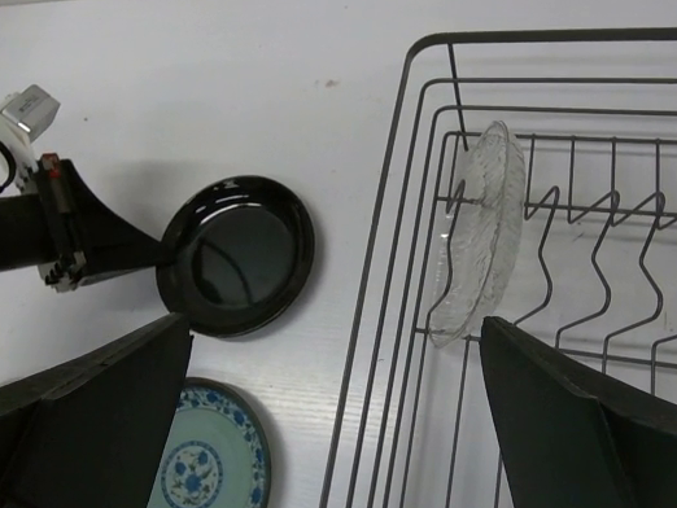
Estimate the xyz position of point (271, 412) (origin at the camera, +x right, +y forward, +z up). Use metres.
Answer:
(-0.054, 0.408, -0.128)

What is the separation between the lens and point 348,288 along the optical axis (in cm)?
42.7

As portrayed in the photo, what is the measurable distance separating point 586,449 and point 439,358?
315 mm

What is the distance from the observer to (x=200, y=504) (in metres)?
0.40

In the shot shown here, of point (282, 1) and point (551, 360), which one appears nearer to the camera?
point (551, 360)

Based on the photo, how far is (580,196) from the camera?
0.40 m

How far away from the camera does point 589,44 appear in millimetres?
446

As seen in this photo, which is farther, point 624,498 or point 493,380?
point 493,380

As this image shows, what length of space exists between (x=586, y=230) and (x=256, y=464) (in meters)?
0.31

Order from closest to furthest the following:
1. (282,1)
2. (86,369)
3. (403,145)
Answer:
(86,369) → (403,145) → (282,1)

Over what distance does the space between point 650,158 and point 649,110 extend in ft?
0.15

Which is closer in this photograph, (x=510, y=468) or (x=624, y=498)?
(x=624, y=498)

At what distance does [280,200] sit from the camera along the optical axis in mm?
461

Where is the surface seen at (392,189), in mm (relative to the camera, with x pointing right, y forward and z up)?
(47, 449, 56)

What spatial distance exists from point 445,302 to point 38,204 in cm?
31.8

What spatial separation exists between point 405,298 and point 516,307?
0.09 metres

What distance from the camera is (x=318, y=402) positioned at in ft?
1.31

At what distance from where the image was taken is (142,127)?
0.55 metres

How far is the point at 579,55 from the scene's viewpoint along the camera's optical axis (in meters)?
0.44

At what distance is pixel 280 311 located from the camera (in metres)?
0.42

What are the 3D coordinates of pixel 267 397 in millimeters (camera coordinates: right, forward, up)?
(-57, 414, -117)

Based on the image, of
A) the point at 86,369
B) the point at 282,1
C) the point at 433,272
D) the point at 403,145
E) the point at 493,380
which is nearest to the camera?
the point at 86,369

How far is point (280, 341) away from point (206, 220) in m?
0.14
